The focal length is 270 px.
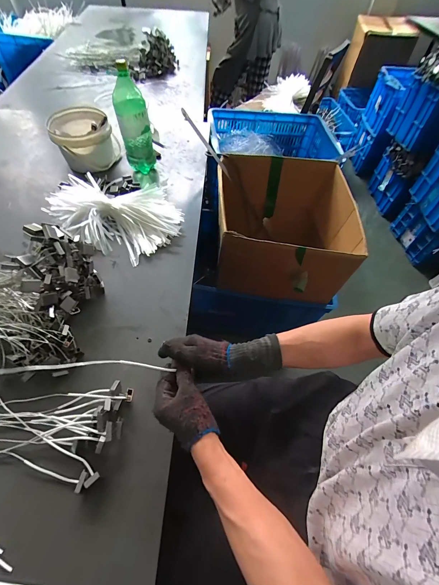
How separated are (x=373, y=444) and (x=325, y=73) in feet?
6.198

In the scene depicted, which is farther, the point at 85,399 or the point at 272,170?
the point at 272,170

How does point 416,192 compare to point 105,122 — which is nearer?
point 105,122

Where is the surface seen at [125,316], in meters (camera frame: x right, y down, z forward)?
(-0.236, 0.060, 0.667)

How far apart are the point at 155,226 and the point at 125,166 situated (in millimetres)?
458

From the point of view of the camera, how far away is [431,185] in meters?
1.706

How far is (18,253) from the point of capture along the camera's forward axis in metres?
0.831

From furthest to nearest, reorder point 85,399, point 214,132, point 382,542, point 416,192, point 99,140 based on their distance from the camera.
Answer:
1. point 416,192
2. point 214,132
3. point 99,140
4. point 85,399
5. point 382,542

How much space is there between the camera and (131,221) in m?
0.832

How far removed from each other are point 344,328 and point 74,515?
577mm

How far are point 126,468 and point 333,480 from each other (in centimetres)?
38.4

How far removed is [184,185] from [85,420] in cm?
83.9

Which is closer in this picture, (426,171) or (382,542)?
(382,542)

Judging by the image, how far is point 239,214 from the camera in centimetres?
129.8

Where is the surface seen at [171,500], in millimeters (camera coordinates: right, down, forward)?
(-126, 543, 689)

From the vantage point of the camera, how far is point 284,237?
1369 mm

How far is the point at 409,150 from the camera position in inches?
73.75

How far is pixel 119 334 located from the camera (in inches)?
25.42

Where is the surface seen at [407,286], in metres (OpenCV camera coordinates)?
(1.338, -0.045, 1.890)

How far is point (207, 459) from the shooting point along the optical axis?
1.244 feet

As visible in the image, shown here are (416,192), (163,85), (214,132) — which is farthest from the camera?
(416,192)

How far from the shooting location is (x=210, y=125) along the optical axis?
128.8 cm

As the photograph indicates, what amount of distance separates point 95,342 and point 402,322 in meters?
0.608
